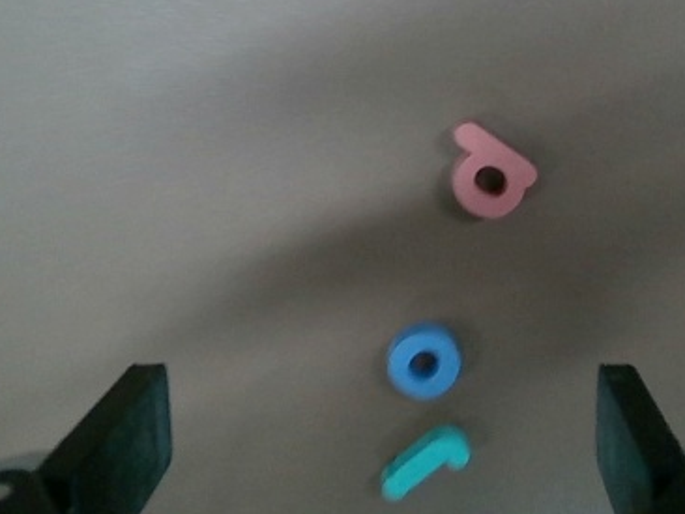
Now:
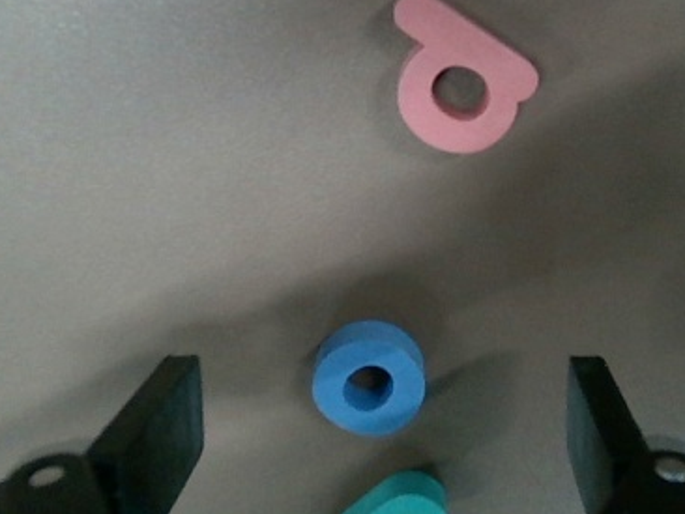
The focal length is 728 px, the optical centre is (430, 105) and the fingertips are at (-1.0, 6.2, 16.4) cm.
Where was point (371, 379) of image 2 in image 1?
[425, 361]
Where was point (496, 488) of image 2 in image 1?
[503, 439]
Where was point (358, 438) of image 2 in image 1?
[414, 400]
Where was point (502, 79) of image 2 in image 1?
[516, 174]
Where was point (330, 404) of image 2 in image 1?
[398, 376]
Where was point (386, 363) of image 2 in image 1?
[436, 351]
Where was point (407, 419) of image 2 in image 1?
[446, 389]
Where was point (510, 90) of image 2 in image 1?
[520, 181]
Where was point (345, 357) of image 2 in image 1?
[410, 345]
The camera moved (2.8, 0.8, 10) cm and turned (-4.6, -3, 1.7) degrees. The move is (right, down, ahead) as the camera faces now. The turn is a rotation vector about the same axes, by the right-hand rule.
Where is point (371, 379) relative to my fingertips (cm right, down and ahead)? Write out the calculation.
In image 1: (425, 361)
Lens distortion: small
Corrected for the turn = (425, 361) rotated by (4.6, 3, -1.7) degrees = (469, 297)
Parallax in x = 469 - 371 = 98 px
Pixels from centre = 469 - 430 = 39 px
Depth = (focal length * move right - pixels from centre * move ahead) / parallax = (728 * 2.8 - 39 * 10) / 98 = (2038.4 - 390) / 98 = 1648.4 / 98 = 16.8 cm
Right of the camera = (x - centre x) * depth / focal length = (371 - 430) * 16.8 / 728 = -1.4 cm
Down from the camera = (y - centre y) * depth / focal length = (379 - 105) * 16.8 / 728 = 6.3 cm
Offset = (right, down, depth) - fingertips = (-1.4, 6.3, 16.8) - (-1.0, 6.2, 16.4) = (-0.4, 0.1, 0.4) cm
Between the fingers? yes
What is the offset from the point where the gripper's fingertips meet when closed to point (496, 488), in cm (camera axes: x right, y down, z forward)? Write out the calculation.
In image 1: (503, 439)
Lens distortion: small
Corrected for the turn = (503, 439) rotated by (4.6, 3, -1.7) degrees = (548, 370)
Parallax in y = 370 - 488 = -118 px
Pixels from centre = 370 - 105 = 265 px
Depth = (focal length * move down - pixels from centre * move ahead) / parallax = (728 * 0.8 - 265 * 10) / (-118) = (582.4 - 2650) / (-118) = -2067.6 / (-118) = 17.5 cm
Right of the camera = (x - centre x) * depth / focal length = (496 - 430) * 17.5 / 728 = 1.6 cm
Down from the camera = (y - centre y) * depth / focal length = (488 - 105) * 17.5 / 728 = 9.2 cm
Offset = (right, down, depth) - fingertips = (1.6, 9.2, 17.5) - (-1.0, 6.2, 16.4) = (2.6, 3.0, 1.1) cm
Between the fingers? no
